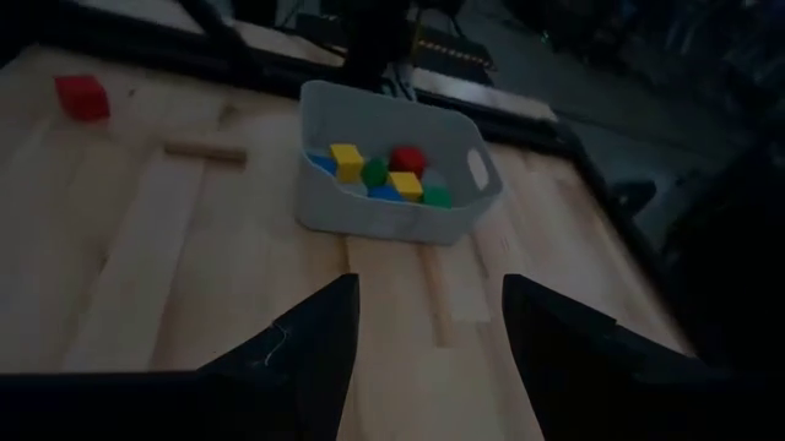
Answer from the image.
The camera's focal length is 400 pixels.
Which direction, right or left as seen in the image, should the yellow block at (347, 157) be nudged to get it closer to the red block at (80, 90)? left
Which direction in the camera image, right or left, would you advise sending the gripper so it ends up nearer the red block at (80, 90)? left
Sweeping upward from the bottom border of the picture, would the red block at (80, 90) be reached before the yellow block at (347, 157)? no
